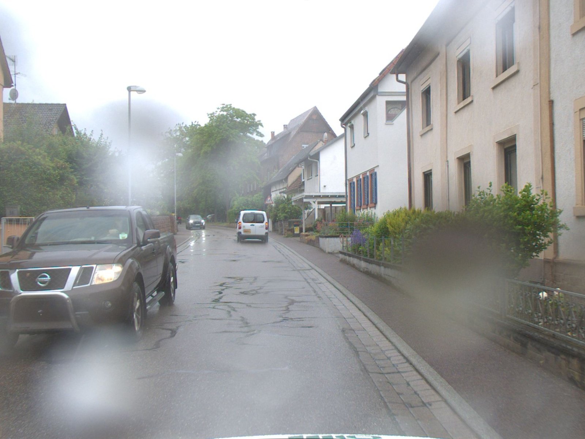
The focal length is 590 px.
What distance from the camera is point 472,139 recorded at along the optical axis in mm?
13934

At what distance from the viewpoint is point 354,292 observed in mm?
11948

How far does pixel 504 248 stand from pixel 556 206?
2116 mm

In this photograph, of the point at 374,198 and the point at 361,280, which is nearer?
the point at 361,280

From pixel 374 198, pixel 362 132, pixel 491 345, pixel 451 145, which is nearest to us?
pixel 491 345

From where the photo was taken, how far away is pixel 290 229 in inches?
1627

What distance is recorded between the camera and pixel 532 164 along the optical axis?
10611 millimetres

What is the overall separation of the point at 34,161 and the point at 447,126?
1230cm

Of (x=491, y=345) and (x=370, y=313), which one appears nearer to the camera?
(x=491, y=345)

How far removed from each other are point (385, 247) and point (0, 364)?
31.5 feet

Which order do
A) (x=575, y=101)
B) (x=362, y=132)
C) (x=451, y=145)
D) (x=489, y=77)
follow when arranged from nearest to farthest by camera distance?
(x=575, y=101)
(x=489, y=77)
(x=451, y=145)
(x=362, y=132)

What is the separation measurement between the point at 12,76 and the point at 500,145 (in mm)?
27418

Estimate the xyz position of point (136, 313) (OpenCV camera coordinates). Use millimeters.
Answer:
(-1979, 1137, 7564)

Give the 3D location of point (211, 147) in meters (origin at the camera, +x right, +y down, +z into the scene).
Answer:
(-10.71, -9.00, 78.37)

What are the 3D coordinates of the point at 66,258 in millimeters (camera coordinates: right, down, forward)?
(-2573, 423, 6782)

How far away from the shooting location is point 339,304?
10.8 m

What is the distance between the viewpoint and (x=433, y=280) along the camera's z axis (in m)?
9.54

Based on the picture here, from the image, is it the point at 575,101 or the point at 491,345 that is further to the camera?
the point at 575,101

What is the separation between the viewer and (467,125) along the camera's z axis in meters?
14.3

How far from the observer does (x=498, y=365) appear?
593 cm

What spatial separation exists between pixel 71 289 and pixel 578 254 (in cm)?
727

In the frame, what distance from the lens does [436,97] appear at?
1730cm

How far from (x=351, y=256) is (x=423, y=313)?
862cm
